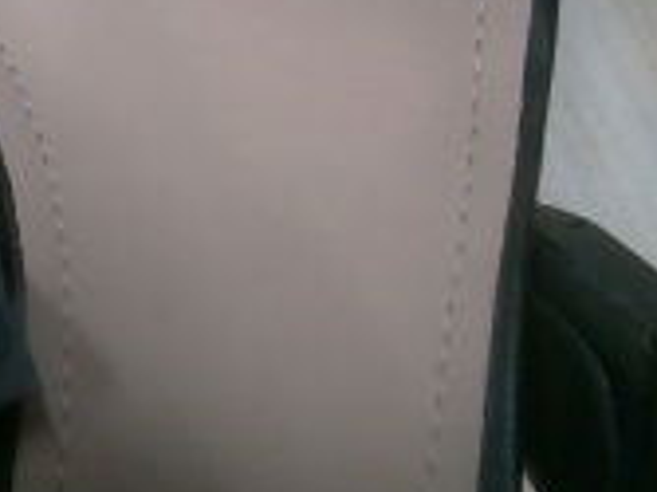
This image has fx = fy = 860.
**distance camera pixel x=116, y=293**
About 8.0 centimeters

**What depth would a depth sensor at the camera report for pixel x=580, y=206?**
About 12.7 centimeters

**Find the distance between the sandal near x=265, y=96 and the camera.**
About 8.4 centimeters

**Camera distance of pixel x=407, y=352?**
About 8.3 centimeters

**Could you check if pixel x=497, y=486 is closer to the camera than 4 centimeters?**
No

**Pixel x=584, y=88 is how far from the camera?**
About 12.7 centimeters

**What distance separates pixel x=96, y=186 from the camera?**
About 8.0 centimeters

